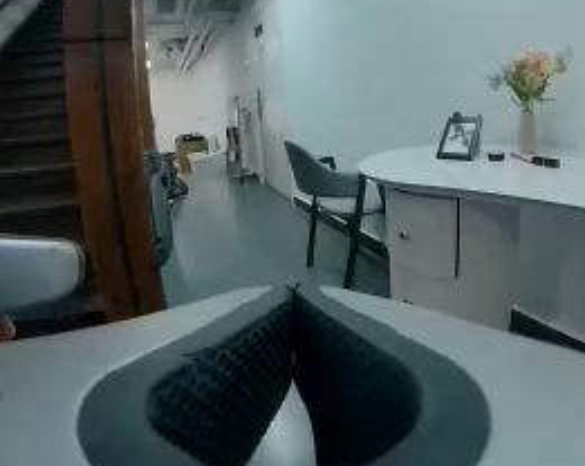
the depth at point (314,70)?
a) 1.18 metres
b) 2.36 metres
b

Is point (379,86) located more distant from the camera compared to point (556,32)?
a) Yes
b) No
a

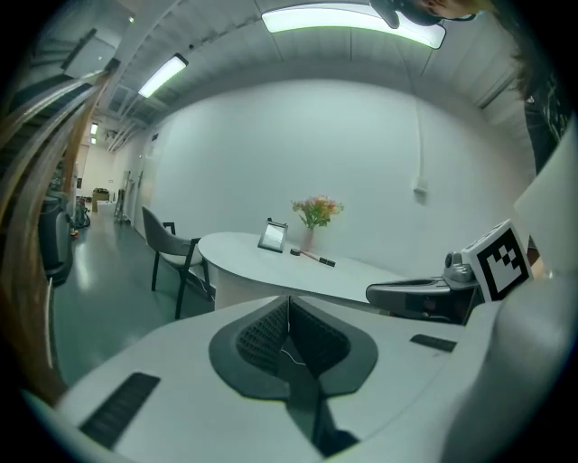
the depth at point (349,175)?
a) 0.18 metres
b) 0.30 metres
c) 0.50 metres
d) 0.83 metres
d

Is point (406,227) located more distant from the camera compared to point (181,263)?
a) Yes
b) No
b

